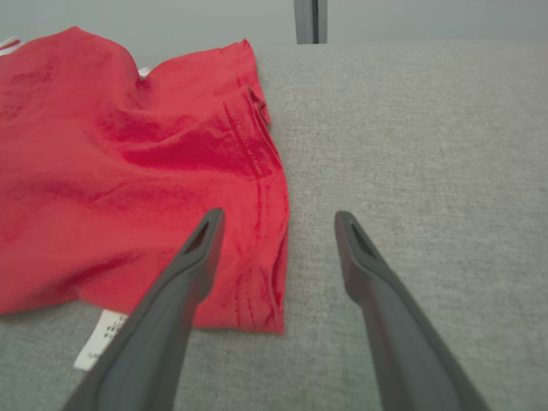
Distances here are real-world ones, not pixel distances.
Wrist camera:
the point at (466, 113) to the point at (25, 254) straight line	25.0 centimetres
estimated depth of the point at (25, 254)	12.0 centimetres
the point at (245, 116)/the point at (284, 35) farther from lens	The point at (284, 35)
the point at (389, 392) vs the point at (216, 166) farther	The point at (216, 166)
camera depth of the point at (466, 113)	17.4 centimetres
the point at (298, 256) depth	12.6 centimetres
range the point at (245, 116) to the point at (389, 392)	13.2 centimetres
